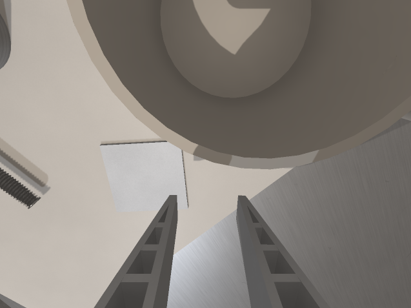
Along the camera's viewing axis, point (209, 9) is 11.7 centimetres out.
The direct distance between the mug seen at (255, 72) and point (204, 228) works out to 11.6 centimetres.
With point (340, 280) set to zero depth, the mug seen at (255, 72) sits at -7.1 centimetres.
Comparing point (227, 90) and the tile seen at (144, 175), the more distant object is the tile seen at (144, 175).
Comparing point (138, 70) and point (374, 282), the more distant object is point (374, 282).
